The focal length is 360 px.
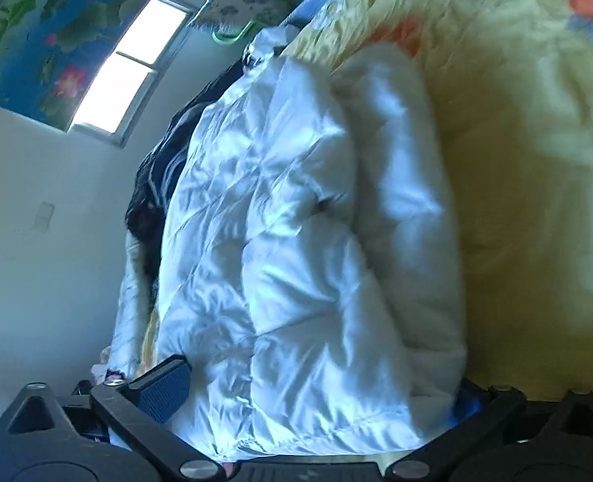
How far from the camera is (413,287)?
111 millimetres

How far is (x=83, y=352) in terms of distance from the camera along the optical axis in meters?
1.95

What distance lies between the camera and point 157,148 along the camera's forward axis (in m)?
1.13

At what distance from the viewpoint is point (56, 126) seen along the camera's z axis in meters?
1.79

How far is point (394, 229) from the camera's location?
0.12 meters

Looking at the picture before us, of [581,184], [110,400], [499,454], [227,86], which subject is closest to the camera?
[499,454]

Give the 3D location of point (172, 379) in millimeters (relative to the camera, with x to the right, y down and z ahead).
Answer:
(-42, 46, 111)

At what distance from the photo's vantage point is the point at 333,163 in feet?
0.44

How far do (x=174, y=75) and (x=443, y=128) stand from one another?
2319mm

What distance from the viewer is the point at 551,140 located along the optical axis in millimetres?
125

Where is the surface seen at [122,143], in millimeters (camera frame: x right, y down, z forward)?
(-1069, -625, 1994)

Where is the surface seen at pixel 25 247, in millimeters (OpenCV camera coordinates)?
(-1659, -13, 1758)

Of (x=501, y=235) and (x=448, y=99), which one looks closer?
(x=501, y=235)

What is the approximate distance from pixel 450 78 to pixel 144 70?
2356mm

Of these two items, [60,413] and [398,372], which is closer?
[60,413]

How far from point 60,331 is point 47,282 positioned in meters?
0.33

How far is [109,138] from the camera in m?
1.96

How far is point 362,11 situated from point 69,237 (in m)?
2.11

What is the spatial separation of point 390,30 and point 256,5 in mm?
2000

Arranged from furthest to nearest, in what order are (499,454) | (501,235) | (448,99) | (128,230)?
(128,230)
(448,99)
(501,235)
(499,454)

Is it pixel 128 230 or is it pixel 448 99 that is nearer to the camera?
pixel 448 99

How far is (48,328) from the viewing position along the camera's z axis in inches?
72.39

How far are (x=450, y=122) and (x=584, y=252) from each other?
112 mm
